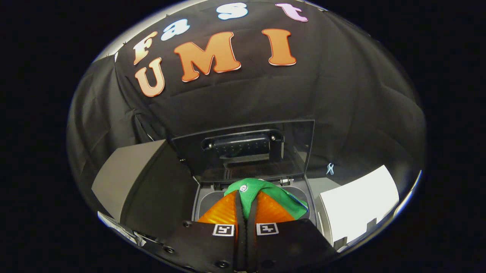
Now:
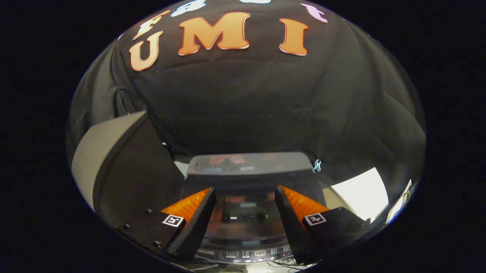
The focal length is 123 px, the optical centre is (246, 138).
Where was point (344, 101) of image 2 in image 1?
[344, 101]
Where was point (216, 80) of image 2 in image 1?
[221, 102]
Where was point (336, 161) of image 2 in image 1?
[349, 162]
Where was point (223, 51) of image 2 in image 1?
[220, 74]
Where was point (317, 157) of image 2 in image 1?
[329, 161]
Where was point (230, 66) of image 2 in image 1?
[230, 88]
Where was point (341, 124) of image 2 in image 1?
[346, 125]
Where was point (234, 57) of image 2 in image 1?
[231, 79]
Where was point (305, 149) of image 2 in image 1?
[315, 155]
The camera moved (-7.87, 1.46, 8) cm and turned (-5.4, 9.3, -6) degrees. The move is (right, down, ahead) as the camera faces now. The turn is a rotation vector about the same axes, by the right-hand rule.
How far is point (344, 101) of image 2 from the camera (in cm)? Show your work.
Same point in image 1: (344, 101)
Lens distortion: too large to triangulate
Estimated depth ≈ 64.0 cm
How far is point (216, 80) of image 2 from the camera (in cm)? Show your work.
Same point in image 1: (221, 102)
Lens distortion: too large to triangulate
Estimated depth ≈ 57.7 cm
